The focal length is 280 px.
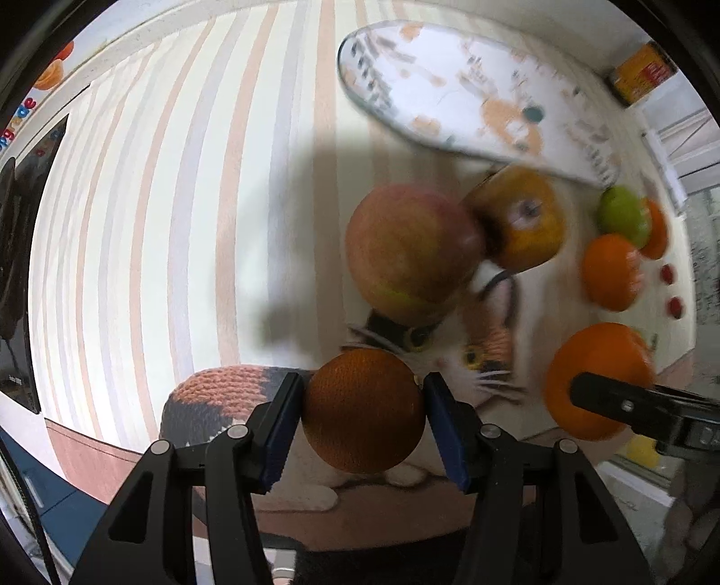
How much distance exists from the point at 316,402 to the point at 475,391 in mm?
110

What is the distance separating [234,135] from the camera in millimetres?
154

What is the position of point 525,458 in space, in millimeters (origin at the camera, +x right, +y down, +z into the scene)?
(52, 48, 66)

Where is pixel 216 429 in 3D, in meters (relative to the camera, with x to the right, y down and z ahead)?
(-0.095, 0.081, 0.150)

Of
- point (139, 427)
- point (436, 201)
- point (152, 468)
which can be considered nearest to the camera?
point (152, 468)

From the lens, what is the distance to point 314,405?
0.107 meters

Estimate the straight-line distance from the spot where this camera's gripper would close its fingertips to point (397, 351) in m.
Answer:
0.037

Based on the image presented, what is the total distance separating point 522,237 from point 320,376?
4.37 inches

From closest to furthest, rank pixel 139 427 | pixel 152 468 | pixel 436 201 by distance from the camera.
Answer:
pixel 152 468 → pixel 436 201 → pixel 139 427

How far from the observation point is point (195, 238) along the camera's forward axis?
0.151m

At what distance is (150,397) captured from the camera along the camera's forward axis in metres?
0.147

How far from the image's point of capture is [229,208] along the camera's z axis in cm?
15.3

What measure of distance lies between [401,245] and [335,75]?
0.172 m

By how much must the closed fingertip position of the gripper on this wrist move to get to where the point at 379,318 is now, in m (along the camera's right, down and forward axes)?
(0.011, -0.028, 0.028)

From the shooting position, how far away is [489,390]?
163 mm

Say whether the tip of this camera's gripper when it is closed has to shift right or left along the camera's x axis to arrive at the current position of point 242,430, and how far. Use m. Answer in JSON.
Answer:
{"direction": "left", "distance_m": 0.038}

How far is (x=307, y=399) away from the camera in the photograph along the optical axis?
0.111 m

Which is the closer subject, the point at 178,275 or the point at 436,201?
the point at 436,201

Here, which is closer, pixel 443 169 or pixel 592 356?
pixel 592 356

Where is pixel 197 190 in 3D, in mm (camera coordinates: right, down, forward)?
(-111, -78, 152)

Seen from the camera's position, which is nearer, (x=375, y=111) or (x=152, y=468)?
(x=152, y=468)

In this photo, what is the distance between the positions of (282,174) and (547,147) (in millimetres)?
211

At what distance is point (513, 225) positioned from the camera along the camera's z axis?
111mm

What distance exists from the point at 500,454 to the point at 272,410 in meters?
0.080

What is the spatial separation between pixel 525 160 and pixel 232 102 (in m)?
0.228

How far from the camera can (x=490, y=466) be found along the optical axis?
2.45 inches

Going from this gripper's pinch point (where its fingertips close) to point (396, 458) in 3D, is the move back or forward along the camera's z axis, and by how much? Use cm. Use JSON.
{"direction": "back", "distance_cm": 2.5}
